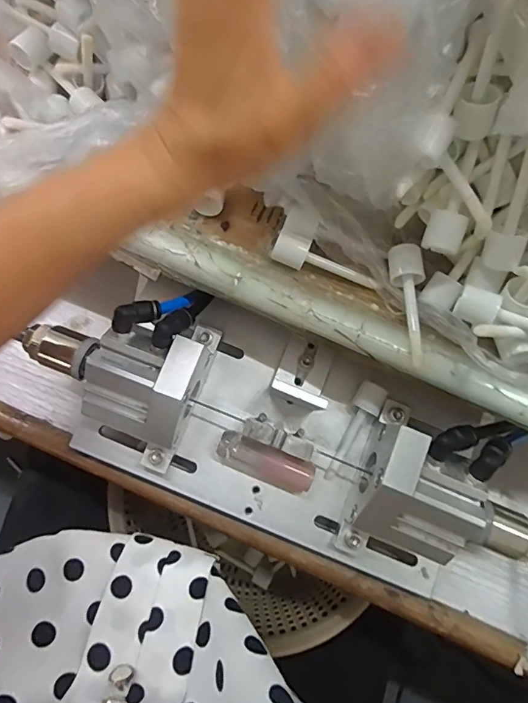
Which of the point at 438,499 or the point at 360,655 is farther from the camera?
the point at 360,655

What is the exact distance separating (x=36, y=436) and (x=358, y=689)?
0.455 metres

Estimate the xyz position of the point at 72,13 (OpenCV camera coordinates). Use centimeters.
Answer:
(-12.5, -22.3, 28.5)

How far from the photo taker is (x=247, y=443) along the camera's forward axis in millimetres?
339

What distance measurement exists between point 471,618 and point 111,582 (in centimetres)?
25.3

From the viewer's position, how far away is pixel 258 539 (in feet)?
1.133

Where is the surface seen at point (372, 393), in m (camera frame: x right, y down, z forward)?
(0.079, 0.029, 0.338)

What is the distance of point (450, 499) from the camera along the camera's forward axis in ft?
0.935

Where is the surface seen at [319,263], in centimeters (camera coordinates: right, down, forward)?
(3.6, -5.9, 29.6)

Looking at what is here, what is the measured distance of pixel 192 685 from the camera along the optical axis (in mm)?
222

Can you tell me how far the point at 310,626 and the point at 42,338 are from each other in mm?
380

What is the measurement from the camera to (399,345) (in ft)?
0.909

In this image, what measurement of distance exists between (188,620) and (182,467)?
0.114 meters

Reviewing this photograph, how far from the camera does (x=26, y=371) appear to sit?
1.254ft

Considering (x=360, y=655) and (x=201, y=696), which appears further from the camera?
(x=360, y=655)

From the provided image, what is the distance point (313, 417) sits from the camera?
34.8 cm

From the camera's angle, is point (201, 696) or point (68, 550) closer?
point (201, 696)

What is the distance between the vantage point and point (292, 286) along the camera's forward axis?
0.286 meters

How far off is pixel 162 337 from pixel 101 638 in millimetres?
157

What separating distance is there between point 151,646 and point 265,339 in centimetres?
20.1

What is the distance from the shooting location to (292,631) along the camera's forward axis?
0.479m

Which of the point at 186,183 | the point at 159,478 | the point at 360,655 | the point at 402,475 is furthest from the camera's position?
the point at 360,655

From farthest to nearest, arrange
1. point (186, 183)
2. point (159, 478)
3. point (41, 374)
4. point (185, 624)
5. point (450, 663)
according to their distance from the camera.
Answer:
point (450, 663), point (41, 374), point (159, 478), point (185, 624), point (186, 183)
